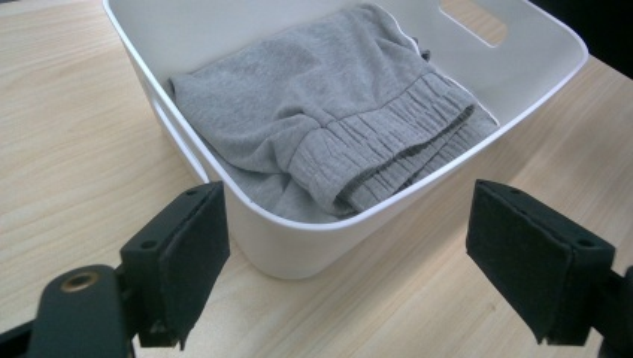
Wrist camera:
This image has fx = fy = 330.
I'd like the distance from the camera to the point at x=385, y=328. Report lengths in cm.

~19.4 cm

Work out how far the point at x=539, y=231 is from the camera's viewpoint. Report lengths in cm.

~7.0 cm

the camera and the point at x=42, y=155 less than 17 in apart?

yes

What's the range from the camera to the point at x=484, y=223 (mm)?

~90 mm

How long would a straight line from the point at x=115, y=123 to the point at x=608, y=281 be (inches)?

~11.1 in

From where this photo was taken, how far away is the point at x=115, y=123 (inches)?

~9.6 in

